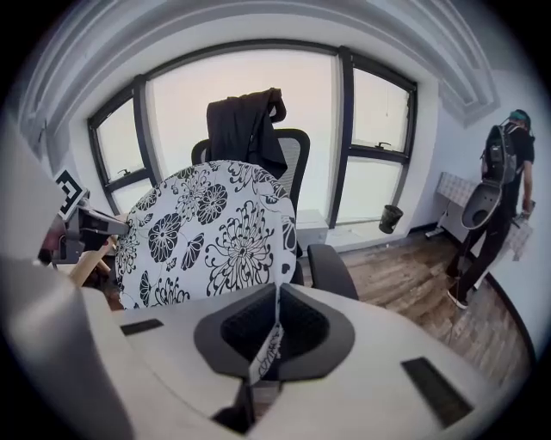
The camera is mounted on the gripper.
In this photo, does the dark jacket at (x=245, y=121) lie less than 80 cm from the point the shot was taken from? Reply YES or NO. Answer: YES
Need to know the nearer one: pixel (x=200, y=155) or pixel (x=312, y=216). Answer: pixel (x=200, y=155)
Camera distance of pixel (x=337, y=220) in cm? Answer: 138.3 cm
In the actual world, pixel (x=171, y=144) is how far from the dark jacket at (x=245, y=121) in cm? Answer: 93.3 cm
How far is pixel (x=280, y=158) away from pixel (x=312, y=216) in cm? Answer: 74.1 cm
